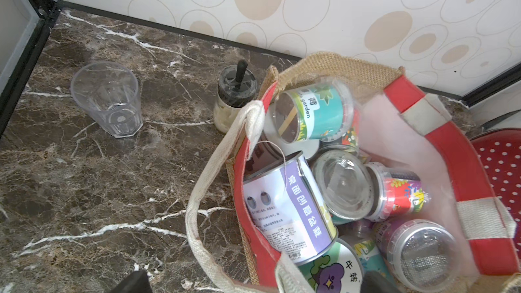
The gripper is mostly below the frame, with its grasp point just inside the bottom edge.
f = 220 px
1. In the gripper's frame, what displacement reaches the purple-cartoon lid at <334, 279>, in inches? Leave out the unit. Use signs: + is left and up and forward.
[-3.1, -4.2, 3.1]
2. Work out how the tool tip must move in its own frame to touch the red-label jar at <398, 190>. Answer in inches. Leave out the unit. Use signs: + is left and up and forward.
[-6.6, -2.3, 5.9]
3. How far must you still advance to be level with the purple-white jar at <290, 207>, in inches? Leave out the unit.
3.5
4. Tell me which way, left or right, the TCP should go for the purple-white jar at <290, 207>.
right
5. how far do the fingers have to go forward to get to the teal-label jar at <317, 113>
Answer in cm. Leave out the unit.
15.7
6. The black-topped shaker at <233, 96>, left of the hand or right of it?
left
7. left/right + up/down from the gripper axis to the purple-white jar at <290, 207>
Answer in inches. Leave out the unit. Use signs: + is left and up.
[-1.2, -1.3]
